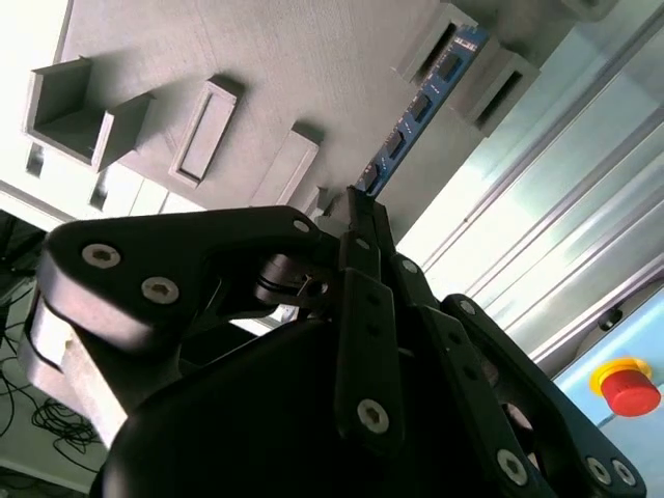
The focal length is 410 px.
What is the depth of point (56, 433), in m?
1.615
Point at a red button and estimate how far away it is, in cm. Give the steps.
Location: (630, 393)
Endpoints: (618, 371), (643, 414)
Size in pixels = √((643 − 618)² + (414 − 371)²) = 50 px
Real size ≈ 2.8 cm
Distance = focal length × real size ÷ size in pixels = 410 × 2.8 ÷ 50 = 23.0 cm
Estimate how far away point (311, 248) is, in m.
0.110
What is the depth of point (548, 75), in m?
0.204
